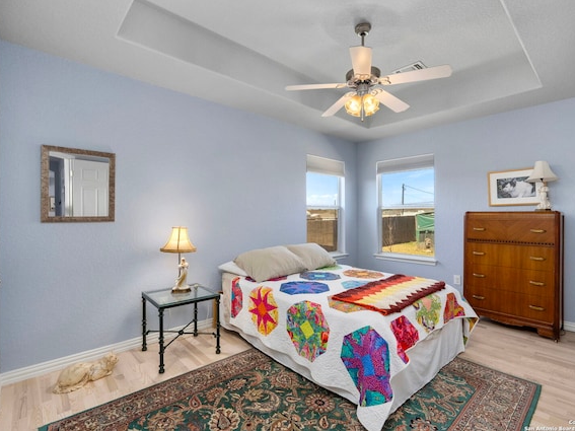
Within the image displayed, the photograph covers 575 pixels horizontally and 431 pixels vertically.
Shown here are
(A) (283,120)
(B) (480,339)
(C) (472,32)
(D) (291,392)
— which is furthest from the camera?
(A) (283,120)

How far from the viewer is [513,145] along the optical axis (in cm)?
350

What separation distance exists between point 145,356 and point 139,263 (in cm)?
79

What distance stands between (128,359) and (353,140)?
4.02 m

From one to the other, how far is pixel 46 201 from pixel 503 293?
4.23 m

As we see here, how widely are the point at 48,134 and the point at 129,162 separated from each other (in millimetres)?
585

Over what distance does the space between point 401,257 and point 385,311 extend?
2715 mm

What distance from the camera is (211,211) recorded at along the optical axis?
10.7ft

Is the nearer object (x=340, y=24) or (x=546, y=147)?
(x=340, y=24)

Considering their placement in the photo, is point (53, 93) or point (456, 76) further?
point (456, 76)

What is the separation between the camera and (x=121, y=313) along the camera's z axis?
2687 millimetres

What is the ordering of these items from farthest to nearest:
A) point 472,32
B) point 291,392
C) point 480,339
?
point 480,339, point 472,32, point 291,392

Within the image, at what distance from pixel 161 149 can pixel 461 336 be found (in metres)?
3.16

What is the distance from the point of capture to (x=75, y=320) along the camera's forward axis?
2.46 metres

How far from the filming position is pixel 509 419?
1.82 meters

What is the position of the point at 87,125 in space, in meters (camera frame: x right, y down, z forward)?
(-1.61, -0.73, 2.51)

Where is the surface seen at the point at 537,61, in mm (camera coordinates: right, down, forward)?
(1962, -1207, 2445)

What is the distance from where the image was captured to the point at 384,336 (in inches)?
72.1

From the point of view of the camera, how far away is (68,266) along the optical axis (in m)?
2.43

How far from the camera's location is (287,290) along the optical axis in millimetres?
2564

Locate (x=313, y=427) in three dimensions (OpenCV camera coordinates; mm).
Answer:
(149, 1197, 1759)

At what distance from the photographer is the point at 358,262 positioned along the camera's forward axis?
5.01 m
